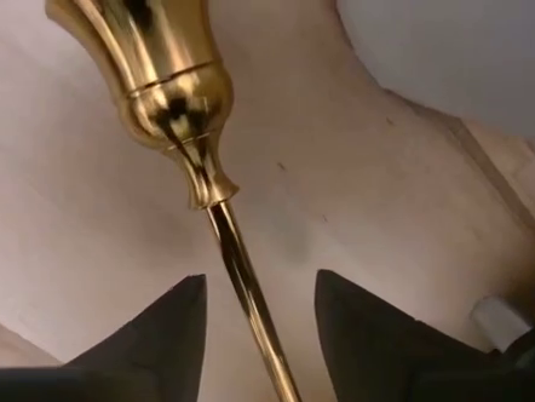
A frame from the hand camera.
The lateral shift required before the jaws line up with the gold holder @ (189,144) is 1.8 cm to the left.
